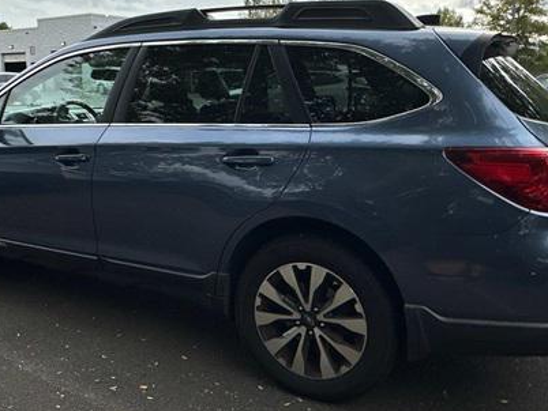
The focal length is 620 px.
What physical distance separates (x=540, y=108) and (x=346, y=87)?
863mm

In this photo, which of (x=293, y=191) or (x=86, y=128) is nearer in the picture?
(x=293, y=191)

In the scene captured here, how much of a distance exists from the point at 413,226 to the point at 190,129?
120 cm

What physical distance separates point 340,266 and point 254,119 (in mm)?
801

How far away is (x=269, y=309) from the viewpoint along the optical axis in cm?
294

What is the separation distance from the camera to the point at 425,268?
2.57 m

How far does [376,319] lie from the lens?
8.81 feet

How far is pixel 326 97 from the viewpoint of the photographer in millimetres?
2797

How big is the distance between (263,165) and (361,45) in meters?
0.69

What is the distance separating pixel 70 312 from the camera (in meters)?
3.83

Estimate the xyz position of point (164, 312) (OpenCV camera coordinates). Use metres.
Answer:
(-0.69, 0.67, 3.87)

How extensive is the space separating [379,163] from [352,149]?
0.14 meters

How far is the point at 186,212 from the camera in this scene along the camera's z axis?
10.0 ft

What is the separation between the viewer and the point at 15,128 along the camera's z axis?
3733mm

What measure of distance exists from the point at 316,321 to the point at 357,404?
17.2 inches

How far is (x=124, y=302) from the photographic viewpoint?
13.1 feet

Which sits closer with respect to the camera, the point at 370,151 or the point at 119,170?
the point at 370,151

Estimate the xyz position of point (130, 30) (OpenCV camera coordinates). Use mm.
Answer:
(-826, -1007, 3488)

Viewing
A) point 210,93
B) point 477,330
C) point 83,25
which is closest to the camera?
point 477,330

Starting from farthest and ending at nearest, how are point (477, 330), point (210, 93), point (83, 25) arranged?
point (83, 25), point (210, 93), point (477, 330)

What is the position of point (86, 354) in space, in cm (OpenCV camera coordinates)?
(-101, 80, 330)

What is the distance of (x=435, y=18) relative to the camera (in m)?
3.27

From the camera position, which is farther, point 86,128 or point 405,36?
point 86,128
